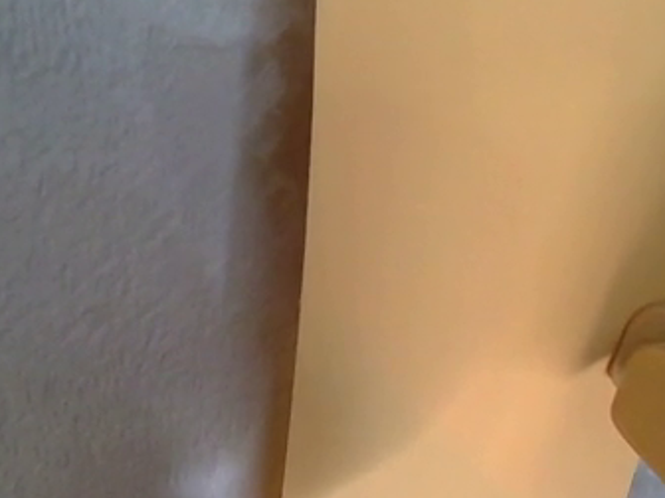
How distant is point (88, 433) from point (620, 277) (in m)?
0.094

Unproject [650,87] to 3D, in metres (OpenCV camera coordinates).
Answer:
(0.048, -0.024, 0.118)

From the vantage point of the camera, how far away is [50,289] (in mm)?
72

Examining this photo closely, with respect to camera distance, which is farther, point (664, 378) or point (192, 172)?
point (664, 378)

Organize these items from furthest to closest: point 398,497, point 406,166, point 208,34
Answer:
1. point 398,497
2. point 406,166
3. point 208,34

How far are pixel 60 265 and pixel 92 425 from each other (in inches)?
0.74

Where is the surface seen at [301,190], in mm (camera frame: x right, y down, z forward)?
(-3, -6, 85)

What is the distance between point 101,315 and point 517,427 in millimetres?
82

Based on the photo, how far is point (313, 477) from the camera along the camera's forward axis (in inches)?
4.08

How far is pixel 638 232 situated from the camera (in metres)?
0.131

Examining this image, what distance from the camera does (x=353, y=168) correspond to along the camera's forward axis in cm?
8.8

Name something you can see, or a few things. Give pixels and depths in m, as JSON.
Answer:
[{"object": "paper", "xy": [543, 192], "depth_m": 0.111}]

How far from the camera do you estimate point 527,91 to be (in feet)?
0.332

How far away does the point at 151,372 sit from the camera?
0.268ft

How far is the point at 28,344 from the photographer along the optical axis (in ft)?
0.236

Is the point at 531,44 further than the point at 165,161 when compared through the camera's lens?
Yes

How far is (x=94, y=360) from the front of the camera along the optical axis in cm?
7.7
